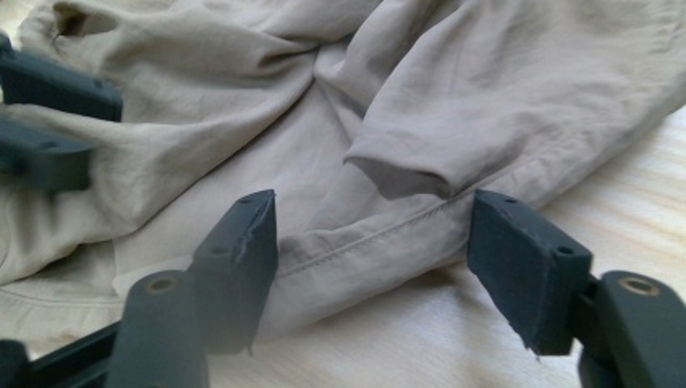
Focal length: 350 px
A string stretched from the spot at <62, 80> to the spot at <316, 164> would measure nine centimetres.
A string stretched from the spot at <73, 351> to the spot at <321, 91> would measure fourteen centimetres.
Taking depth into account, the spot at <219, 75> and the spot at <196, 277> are thirteen centimetres apart.
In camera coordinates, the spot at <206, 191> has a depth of fifteen centimetres.
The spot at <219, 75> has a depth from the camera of seventeen centimetres.
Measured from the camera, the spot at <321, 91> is seventeen centimetres away.
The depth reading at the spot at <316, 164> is fifteen centimetres.
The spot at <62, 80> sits twelve centimetres from the camera.
